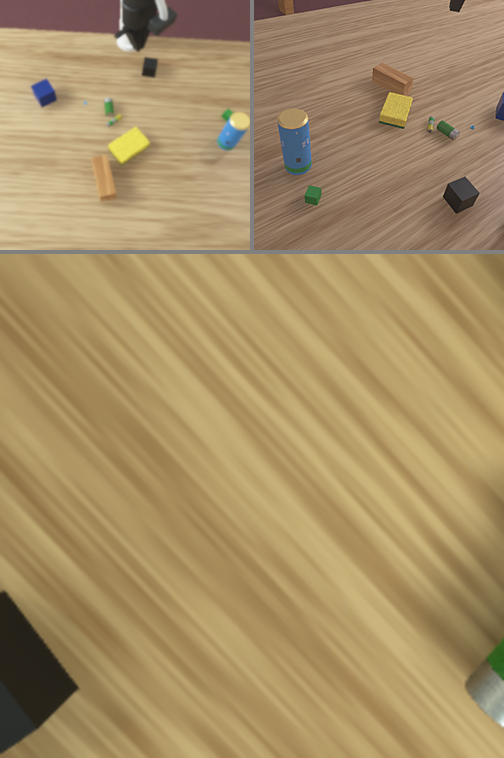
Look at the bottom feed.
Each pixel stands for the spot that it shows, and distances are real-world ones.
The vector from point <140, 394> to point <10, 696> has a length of 4 inches.
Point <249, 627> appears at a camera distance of 17 inches.
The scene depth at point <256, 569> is 17 inches.
